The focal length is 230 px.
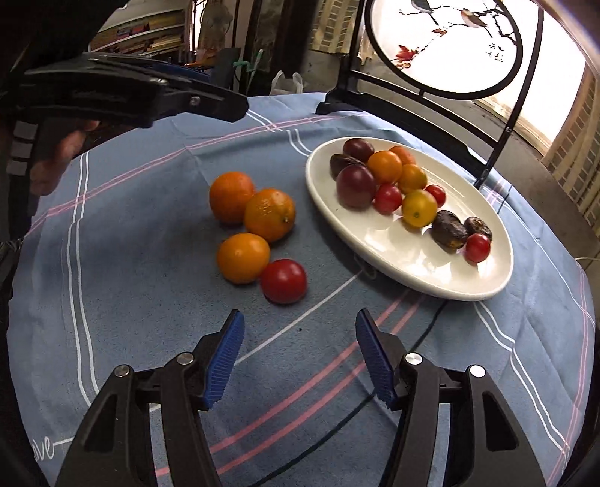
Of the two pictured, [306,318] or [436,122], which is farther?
[436,122]

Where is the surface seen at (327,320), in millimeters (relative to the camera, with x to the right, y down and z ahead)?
(18, 45, 154)

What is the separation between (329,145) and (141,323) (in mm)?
263

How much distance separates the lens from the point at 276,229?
17.2 cm

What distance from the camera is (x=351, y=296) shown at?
0.167m

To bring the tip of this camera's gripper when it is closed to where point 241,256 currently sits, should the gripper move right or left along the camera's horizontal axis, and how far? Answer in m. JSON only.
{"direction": "left", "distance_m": 0.041}

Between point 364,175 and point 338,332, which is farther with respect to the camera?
point 364,175

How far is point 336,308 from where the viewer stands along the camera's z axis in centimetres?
16.1

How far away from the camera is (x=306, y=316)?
0.154 metres

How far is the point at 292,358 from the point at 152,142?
36.9 cm

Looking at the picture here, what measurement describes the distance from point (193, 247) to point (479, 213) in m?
0.336

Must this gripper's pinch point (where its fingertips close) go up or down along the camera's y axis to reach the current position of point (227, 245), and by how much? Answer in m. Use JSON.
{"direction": "up", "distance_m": 0.043}

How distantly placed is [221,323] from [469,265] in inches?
9.26

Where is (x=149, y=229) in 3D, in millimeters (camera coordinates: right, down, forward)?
(-142, -24, 181)

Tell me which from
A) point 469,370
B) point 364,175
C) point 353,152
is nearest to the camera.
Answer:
point 469,370

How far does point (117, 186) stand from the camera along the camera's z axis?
0.213 meters

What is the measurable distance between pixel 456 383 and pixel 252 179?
0.247m

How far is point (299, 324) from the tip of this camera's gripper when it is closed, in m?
0.023

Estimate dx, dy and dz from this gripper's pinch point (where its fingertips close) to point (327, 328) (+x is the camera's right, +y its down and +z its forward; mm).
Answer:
(17, 14, 21)

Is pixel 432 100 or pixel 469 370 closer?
pixel 469 370

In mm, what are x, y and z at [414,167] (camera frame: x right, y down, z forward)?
(134, -103, 236)

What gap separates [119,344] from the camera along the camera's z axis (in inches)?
4.56

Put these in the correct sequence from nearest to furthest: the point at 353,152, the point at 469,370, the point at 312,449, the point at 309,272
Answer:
the point at 469,370 < the point at 312,449 < the point at 309,272 < the point at 353,152

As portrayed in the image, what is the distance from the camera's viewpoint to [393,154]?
212 mm

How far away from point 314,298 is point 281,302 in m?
0.026

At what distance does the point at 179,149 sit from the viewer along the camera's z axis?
0.890ft

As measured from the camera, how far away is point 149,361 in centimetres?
11.5
